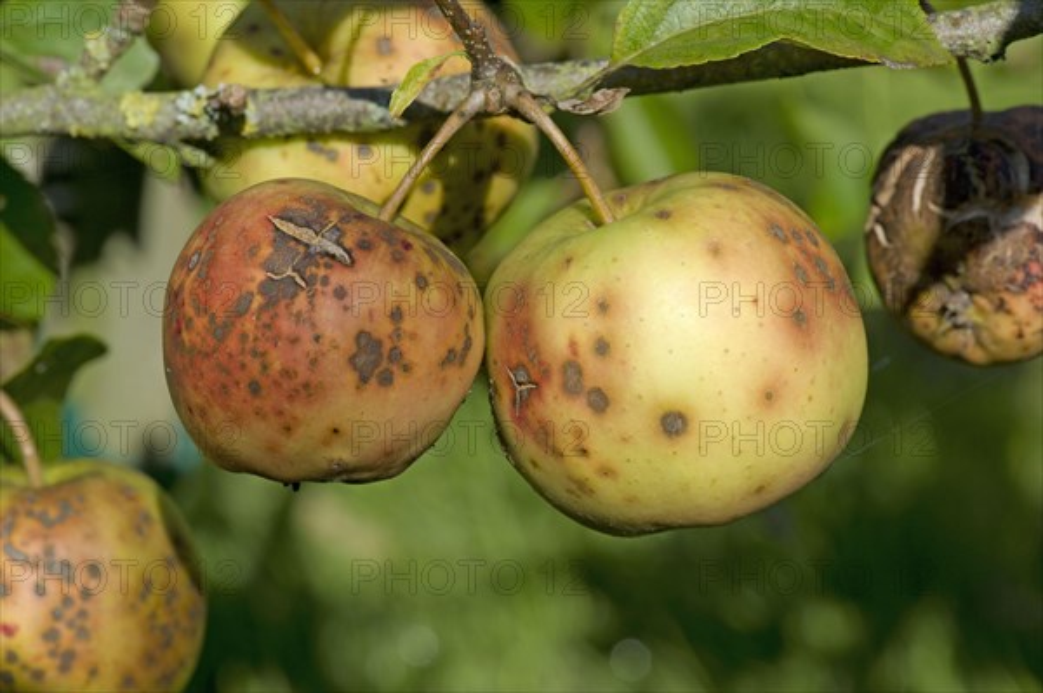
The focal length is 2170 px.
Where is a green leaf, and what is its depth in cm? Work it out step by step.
Pixel: (418, 82)
Endpoints: (390, 110), (463, 51)
Size in pixels = √((463 − 390)² + (110 − 51)²) = 94 px
Physical size ≈ 1.7 cm
Depth = focal length × physical size ÷ size in pixels = 2170 × 1.7 ÷ 94 = 39.2 cm
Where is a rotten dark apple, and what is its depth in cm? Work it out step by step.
Pixel: (317, 336)
Endpoints: (167, 297), (473, 374)
Size in pixels = √((473 − 167)² + (374 − 297)²) = 316 px
Physical size ≈ 5.8 cm
Depth = focal length × physical size ÷ size in pixels = 2170 × 5.8 ÷ 316 = 39.8 cm
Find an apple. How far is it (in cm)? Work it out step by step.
Pixel: (673, 353)
Endpoints: (492, 402), (857, 308)
Size in pixels = √((857 − 492)² + (402 − 308)²) = 377 px
Physical size ≈ 7.0 cm
Depth = focal length × physical size ÷ size in pixels = 2170 × 7.0 ÷ 377 = 40.3 cm
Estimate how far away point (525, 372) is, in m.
0.411
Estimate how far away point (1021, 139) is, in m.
0.471
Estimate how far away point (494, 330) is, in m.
0.422
